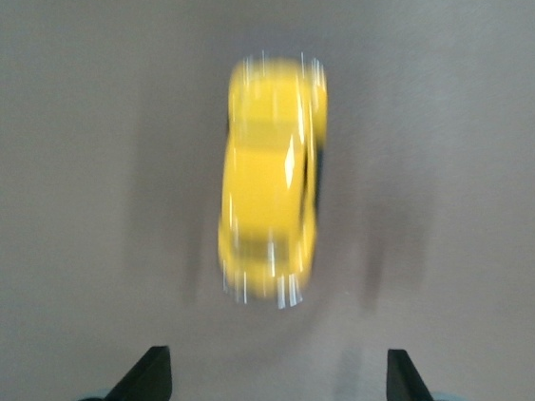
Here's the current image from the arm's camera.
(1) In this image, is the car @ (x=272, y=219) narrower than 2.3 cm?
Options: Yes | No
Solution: No
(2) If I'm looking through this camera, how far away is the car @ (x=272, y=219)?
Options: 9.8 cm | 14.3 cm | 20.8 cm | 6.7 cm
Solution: 14.3 cm
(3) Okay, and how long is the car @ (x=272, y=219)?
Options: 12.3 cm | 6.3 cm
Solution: 12.3 cm
